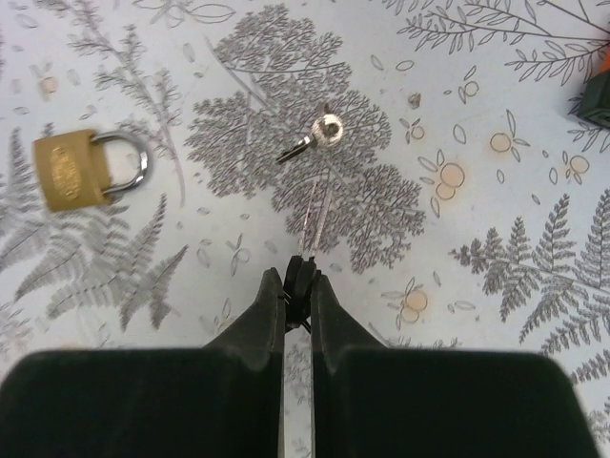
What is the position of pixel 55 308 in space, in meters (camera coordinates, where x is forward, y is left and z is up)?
(0.206, 0.139, -0.042)

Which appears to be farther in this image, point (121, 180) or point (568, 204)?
point (121, 180)

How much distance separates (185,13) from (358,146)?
10.2cm

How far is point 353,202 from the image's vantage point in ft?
0.57

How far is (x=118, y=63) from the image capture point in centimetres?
18.2

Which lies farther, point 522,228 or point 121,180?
point 121,180

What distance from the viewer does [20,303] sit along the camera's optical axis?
209 millimetres

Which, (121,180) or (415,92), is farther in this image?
(121,180)

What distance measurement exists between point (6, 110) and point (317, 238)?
0.18 m

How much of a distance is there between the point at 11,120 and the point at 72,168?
5.1 centimetres

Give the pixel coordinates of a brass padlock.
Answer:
(91, 170)

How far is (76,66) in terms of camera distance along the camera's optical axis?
18.5 cm

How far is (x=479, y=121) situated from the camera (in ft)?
0.53

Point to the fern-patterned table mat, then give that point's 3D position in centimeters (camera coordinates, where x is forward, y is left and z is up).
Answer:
(496, 286), at (17.0, -8.7, -2.4)

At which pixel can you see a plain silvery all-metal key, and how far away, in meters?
(316, 133), 0.172 meters

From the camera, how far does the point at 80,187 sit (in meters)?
0.18

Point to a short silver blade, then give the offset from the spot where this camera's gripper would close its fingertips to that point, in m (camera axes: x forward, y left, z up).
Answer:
[305, 227], offset (0.030, -0.001, 0.022)

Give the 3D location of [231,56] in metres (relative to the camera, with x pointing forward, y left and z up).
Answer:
(0.173, 0.035, 0.082)

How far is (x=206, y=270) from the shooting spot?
7.47 inches

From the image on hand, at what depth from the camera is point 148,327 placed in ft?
0.65

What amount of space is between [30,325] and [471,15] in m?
0.27
